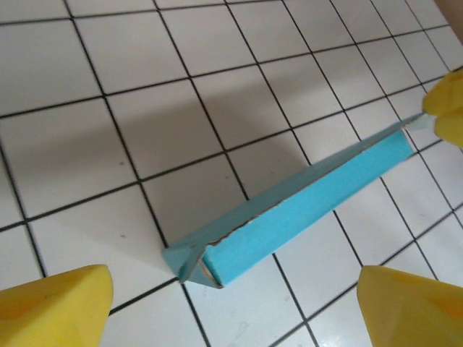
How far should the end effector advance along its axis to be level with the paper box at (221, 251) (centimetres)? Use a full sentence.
Counting only the direction the gripper points, the paper box at (221, 251) is ahead of the jaw tips by 5.5 cm.
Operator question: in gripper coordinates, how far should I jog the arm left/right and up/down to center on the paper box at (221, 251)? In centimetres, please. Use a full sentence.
The sideways and vertical offset from the gripper's axis to the paper box at (221, 251) is 0.7 cm to the left and 3.7 cm down.
